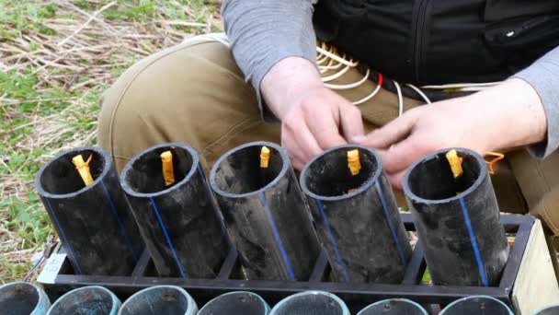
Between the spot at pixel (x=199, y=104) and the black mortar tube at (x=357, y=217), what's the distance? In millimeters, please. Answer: 484 millimeters
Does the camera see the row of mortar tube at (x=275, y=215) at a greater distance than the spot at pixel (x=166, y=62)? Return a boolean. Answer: false
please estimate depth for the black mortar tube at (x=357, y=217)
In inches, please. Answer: 60.6 inches
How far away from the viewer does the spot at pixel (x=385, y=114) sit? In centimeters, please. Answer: 199.6 centimeters
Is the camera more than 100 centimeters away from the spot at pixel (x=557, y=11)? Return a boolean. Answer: true
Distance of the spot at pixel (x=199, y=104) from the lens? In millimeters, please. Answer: 1953 millimeters
